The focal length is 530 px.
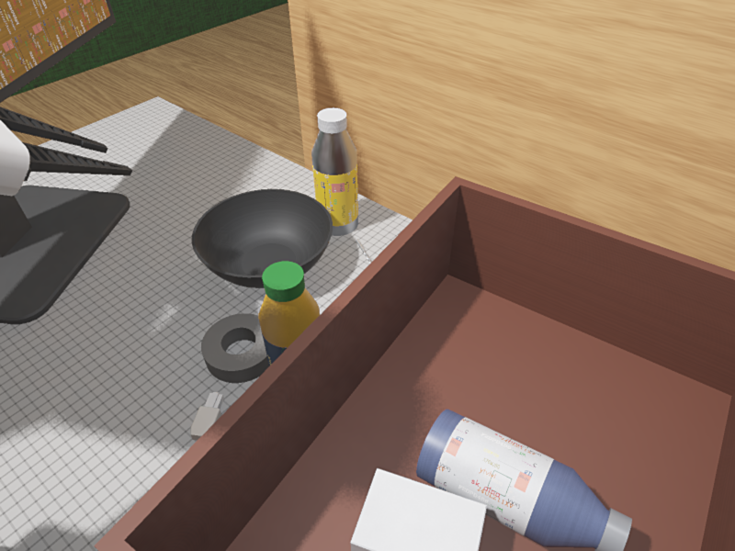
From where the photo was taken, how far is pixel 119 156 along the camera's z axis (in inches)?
29.94

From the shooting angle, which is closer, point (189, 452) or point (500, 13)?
point (189, 452)

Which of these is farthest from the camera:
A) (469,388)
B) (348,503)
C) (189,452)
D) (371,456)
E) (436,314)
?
(436,314)

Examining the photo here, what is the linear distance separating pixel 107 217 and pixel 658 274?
1.958 feet

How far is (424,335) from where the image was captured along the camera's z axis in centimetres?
51.4

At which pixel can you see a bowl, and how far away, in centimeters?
[261, 234], 61.9 centimeters

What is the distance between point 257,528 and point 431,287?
10.87 inches

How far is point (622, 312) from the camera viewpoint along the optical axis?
476 mm

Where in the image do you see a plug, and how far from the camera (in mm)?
(207, 415), 443 mm

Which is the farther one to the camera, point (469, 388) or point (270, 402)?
point (469, 388)

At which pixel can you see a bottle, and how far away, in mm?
(336,171), 566 mm

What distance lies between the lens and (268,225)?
62.1 centimetres

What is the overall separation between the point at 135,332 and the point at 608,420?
446mm

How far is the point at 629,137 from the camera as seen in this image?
2.470 ft

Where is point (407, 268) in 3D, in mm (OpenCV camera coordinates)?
(35, -6, 463)

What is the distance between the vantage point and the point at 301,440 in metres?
0.413

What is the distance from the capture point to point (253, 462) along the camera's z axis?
1.171 feet

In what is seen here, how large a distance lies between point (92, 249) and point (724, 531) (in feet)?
2.091

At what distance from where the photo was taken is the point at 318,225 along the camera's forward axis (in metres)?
0.595

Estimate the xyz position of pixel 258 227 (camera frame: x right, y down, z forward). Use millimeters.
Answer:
(-128, -57, 619)
